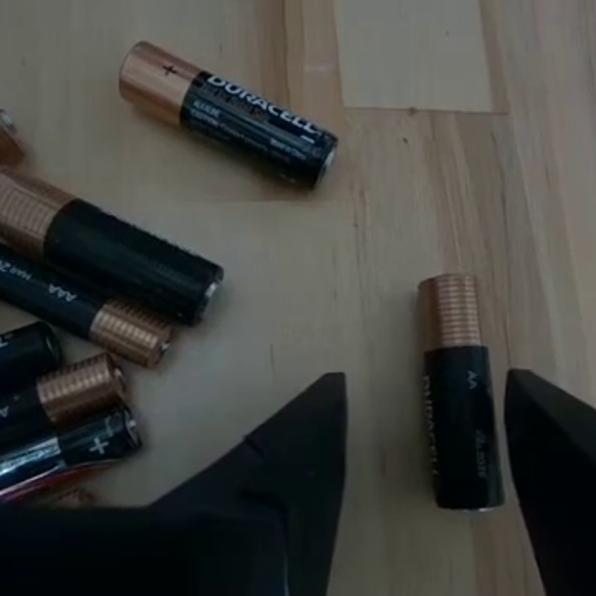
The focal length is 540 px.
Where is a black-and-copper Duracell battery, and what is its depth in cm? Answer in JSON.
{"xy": [186, 96], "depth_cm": 11.6}
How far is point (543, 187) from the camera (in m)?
0.14
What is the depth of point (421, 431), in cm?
11.9
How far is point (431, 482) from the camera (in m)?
0.12
